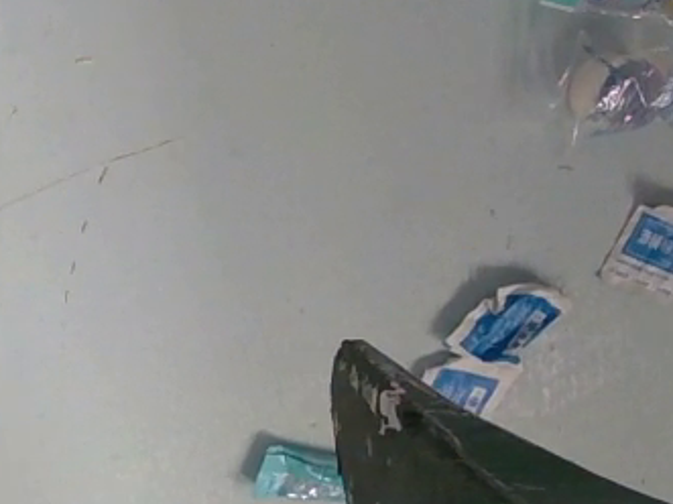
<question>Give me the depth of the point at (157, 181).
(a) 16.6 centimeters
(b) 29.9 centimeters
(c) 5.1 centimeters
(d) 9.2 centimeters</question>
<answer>b</answer>
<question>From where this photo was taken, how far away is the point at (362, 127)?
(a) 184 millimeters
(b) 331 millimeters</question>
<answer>b</answer>
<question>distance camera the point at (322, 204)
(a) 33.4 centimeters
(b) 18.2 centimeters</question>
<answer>a</answer>
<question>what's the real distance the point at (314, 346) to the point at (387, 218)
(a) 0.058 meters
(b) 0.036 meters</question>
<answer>a</answer>
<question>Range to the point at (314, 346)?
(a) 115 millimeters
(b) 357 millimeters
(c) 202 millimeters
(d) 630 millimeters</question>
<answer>b</answer>
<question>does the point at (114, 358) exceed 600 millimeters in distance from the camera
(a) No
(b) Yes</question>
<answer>a</answer>
